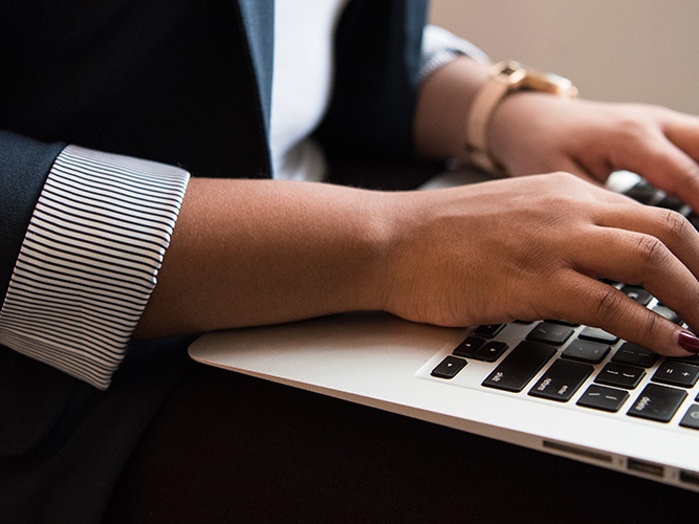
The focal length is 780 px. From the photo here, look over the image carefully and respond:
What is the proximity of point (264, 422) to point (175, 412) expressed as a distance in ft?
0.24

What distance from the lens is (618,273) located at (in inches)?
17.8

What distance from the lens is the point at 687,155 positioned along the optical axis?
2.30 ft

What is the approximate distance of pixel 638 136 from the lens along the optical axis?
27.5 inches

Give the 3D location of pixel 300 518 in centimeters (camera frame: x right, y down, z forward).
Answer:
(-3, 15, 47)

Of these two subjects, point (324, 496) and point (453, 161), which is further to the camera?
point (453, 161)

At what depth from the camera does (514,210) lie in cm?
49

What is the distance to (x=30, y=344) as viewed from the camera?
1.66ft

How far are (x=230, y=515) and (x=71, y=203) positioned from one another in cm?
22

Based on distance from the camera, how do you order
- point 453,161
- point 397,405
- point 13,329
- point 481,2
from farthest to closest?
point 481,2 > point 453,161 > point 13,329 > point 397,405

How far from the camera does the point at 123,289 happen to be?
1.56ft

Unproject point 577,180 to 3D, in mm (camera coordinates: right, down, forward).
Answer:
(151, -54, 519)

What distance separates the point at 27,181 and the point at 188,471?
0.69ft

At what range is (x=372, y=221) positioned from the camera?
504 mm

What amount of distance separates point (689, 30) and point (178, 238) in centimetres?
114

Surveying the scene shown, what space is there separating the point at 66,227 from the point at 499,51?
1.21 meters

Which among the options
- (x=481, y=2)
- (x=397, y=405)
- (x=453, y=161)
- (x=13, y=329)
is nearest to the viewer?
(x=397, y=405)

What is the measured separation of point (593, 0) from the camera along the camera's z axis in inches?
54.1

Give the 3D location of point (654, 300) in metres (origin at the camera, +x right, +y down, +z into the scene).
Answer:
(0.20, 0.03, 0.52)

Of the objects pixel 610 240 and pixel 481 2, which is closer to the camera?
pixel 610 240

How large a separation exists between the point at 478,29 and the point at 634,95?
1.07ft

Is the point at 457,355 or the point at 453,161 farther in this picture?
the point at 453,161

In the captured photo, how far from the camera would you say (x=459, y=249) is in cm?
49
